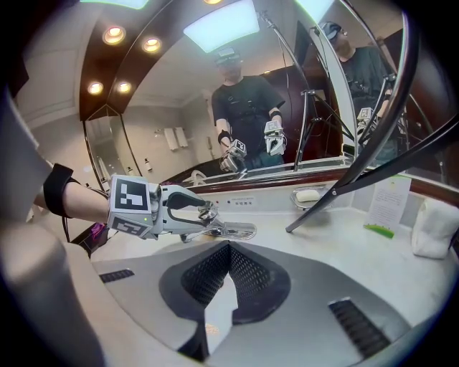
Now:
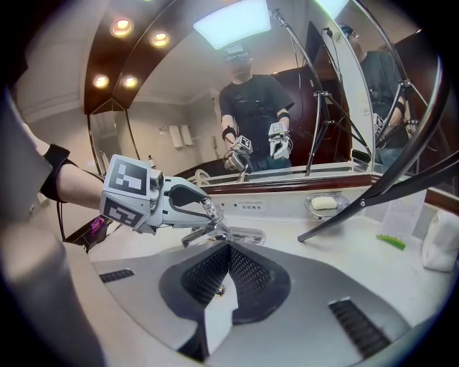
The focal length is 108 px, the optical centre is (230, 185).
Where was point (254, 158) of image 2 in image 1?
[249, 156]
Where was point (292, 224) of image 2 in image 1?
[280, 217]
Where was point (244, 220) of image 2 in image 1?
[238, 215]
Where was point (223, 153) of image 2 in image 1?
[218, 155]
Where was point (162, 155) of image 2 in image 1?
[158, 157]
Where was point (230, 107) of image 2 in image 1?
[223, 108]
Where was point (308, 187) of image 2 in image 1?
[295, 182]
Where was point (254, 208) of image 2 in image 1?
[246, 204]
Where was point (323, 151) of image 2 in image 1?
[314, 147]
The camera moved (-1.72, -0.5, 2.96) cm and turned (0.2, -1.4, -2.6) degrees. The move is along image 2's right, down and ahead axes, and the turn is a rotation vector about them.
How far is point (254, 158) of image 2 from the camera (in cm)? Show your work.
In image 1: (249, 156)
Lens distortion: small
With the camera's turn undone = (249, 156) rotated by (-0.2, 1.4, 2.6) degrees = (253, 157)
Shift in x = 253 − 254 = -1 px, too small to triangulate
Depth ≈ 86.0 cm
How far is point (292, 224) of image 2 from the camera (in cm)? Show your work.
In image 1: (280, 217)
Lens distortion: too large to triangulate
Depth ≈ 28.6 cm
